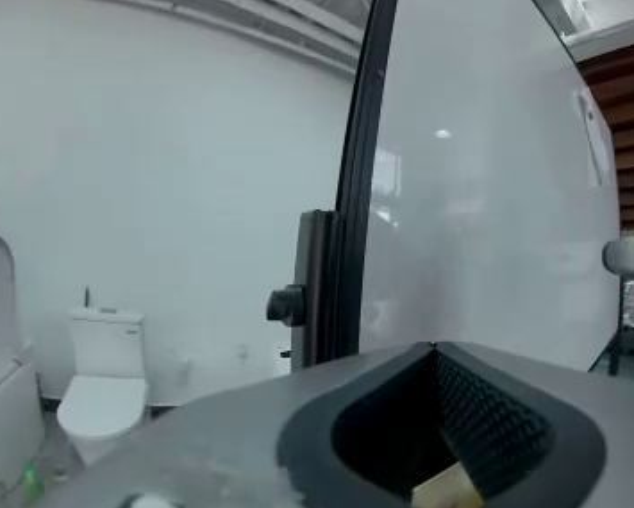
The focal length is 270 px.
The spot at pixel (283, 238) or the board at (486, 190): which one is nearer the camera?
The board at (486, 190) is nearer.
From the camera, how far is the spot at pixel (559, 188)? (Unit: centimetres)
Its depth is about 32.0 centimetres.
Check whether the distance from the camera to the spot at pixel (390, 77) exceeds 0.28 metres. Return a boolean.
False
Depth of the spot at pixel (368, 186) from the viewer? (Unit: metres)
Close to 0.175 metres.
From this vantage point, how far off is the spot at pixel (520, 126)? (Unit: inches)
10.2 inches, roughly.
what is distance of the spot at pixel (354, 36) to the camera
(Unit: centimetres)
The depth is 146.9 centimetres.
